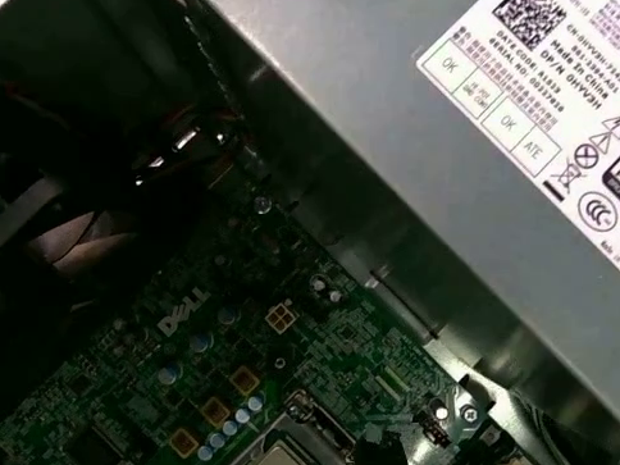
i need the depth for the surface at (579, 100)
(Unit: inches)
=> About 3.5 inches.
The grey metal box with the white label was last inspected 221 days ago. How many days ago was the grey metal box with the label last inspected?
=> 221 days ago
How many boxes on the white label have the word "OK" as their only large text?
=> Two
Distance between the surface at (78, 283) and the surface at (524, 169) please
(Unit: inches)
=> About 5.4 inches.
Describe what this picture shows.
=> The inside of a desktop computer, with a green Dell circuit board at the lower left and a grey metal box bearing a white label at the upper right.
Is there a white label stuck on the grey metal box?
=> Yes, there is.
